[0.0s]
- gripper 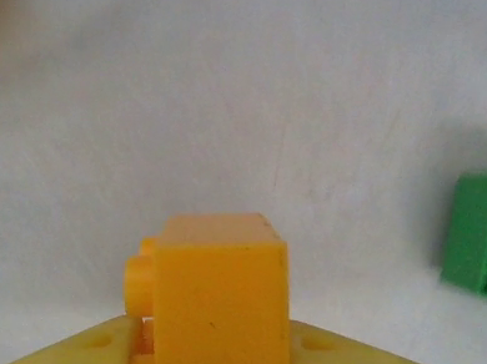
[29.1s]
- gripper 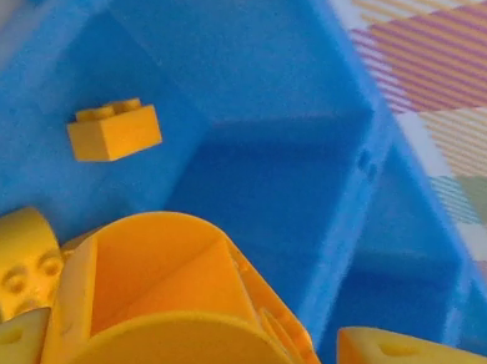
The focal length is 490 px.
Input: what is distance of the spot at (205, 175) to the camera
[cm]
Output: 27.8
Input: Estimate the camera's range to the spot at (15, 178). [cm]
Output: 21.6
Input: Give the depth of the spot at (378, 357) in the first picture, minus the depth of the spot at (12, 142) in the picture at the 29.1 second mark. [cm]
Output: -13.7
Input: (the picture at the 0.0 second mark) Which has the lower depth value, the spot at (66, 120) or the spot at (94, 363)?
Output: spot at (94, 363)
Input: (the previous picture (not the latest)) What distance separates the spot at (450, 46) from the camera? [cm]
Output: 14.7
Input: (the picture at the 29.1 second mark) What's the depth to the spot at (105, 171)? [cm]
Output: 25.1
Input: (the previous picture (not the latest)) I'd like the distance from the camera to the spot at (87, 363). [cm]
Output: 7.2
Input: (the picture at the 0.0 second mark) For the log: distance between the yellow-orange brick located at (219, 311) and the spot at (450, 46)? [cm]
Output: 11.6
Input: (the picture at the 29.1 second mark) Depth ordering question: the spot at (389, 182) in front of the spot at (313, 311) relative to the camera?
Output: no
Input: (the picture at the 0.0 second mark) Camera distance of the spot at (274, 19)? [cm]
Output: 14.1
